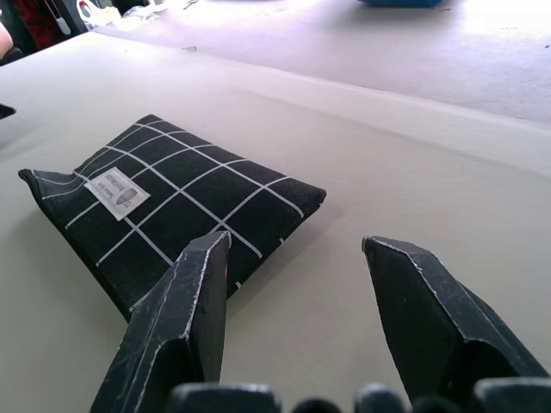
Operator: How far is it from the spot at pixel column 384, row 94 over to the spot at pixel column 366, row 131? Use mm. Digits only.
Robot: 59
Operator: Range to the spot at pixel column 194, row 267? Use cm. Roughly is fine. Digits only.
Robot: 7
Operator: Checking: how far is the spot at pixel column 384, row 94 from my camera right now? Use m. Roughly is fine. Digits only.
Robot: 0.28
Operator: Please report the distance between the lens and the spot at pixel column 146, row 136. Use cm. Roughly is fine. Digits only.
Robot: 27
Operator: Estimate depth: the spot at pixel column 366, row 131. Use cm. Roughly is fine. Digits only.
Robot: 24
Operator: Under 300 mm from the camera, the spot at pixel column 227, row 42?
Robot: No.
